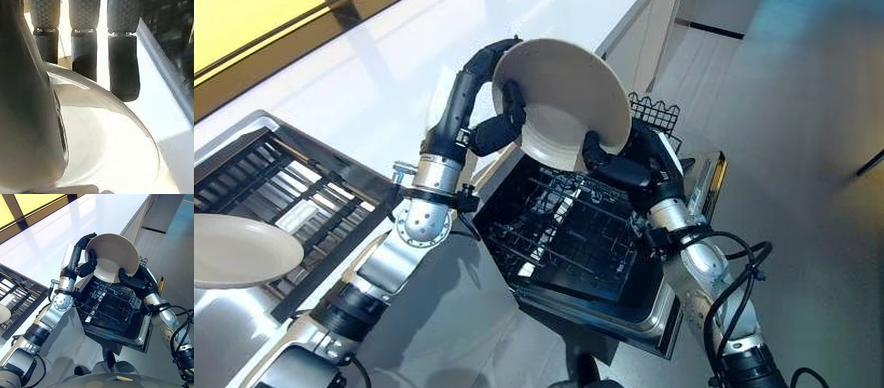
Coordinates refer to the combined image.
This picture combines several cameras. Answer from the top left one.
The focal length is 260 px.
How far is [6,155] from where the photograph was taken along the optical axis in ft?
0.263

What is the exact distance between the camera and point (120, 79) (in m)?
0.134

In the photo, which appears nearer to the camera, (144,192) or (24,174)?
(24,174)

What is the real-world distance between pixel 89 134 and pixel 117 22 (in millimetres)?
75

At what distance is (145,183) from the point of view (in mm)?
187

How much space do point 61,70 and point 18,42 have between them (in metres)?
0.050

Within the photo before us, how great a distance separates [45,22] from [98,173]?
0.390 feet

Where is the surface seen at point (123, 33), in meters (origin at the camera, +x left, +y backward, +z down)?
(-0.013, -0.133, -0.032)

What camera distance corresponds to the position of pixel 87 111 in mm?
150

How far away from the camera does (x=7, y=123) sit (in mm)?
70

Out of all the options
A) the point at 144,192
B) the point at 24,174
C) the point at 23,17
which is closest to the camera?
the point at 23,17

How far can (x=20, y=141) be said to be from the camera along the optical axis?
0.078 m

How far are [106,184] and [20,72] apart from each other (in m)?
0.153

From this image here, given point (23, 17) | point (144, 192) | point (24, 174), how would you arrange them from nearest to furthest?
point (23, 17) → point (24, 174) → point (144, 192)

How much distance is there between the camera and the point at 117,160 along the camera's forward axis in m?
0.186

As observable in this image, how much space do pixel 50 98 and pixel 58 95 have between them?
0.162 feet

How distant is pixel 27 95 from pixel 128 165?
0.134 metres

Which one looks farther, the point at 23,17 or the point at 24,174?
the point at 24,174

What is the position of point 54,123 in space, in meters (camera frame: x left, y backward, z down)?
(0.015, -0.090, 0.009)

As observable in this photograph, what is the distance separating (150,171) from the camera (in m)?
0.180

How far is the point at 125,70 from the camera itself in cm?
13.4

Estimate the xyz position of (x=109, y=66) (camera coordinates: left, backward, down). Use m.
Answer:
(-0.006, -0.136, -0.016)

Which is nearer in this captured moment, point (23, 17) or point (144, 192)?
point (23, 17)
